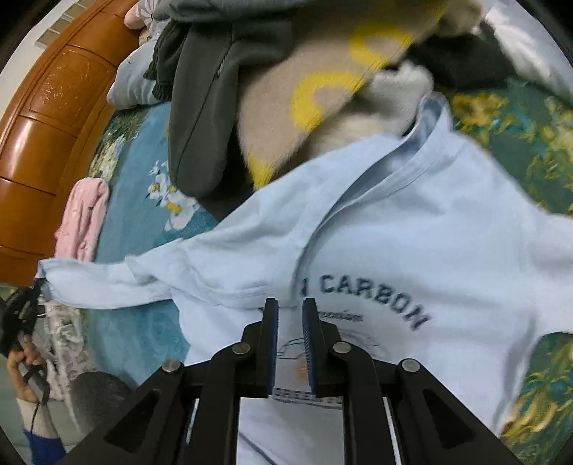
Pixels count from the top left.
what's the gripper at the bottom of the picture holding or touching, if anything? it's at the light blue top, no clear grip
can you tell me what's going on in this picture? a light blue top with "carbon" printed on it is spread out on a patterned cover beside a pile of clothes, with black gripper fingers over it and another gripper at the left by its sleeve.
Give the depth of the light blue T-shirt at pixel x=417, y=252 relative to the camera. approximately 133mm
How much is the distance from the point at x=474, y=225 to the light blue T-shirt at pixel x=417, y=252? approximately 50mm
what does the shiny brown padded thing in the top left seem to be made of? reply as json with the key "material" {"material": "leather or faux leather"}
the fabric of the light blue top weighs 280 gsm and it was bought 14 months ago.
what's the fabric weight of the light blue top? 280 gsm
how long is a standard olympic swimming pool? an olympic swimming pool is 50 metres long.
